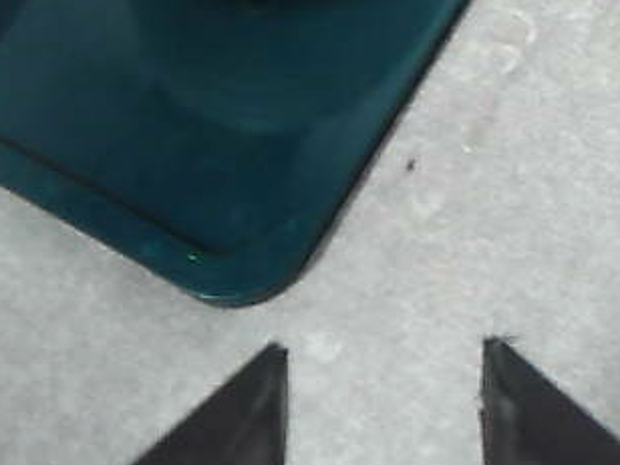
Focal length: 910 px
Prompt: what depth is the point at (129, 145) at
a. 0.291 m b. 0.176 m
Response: a.

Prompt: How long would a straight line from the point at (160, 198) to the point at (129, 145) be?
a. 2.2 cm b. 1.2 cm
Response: a.

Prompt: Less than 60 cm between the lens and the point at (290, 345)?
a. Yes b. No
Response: a.

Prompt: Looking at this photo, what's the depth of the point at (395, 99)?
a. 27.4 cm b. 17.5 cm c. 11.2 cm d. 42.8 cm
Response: a.

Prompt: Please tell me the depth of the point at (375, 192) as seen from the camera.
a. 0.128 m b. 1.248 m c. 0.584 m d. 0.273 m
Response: d.

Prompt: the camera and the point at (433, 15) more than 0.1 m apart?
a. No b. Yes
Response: b.

